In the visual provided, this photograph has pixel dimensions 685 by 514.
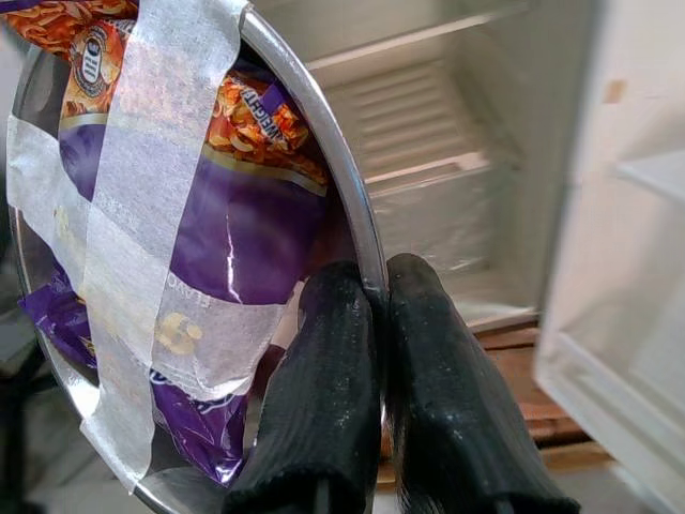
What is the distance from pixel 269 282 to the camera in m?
0.105

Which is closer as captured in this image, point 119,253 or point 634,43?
point 119,253

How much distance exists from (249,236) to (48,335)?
0.357 ft

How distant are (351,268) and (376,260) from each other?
12 millimetres

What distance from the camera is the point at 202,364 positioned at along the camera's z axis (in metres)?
0.113

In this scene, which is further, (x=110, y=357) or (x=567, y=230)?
(x=567, y=230)

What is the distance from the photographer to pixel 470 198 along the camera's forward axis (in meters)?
0.559

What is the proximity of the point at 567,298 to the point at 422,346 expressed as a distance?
38.4cm

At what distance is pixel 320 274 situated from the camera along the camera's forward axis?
0.099 meters

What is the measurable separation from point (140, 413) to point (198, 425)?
0.032 m

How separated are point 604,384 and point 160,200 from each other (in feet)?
1.506

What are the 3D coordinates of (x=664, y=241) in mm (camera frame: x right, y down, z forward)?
(239, -8, 322)

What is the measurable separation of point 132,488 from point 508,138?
0.515m

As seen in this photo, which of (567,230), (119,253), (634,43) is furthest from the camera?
(567,230)

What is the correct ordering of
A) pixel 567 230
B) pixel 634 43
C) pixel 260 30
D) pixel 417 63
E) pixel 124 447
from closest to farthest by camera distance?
pixel 260 30 < pixel 124 447 < pixel 634 43 < pixel 567 230 < pixel 417 63

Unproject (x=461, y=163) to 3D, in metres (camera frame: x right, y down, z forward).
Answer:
(0.144, -0.107, 0.522)

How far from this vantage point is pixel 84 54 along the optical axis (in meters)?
0.104

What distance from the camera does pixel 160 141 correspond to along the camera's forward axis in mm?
94

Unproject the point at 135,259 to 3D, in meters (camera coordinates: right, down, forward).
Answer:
(-0.051, 0.002, 0.108)

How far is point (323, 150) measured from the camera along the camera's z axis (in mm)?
86

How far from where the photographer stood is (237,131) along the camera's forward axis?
0.299 ft

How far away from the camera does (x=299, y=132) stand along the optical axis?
92 millimetres
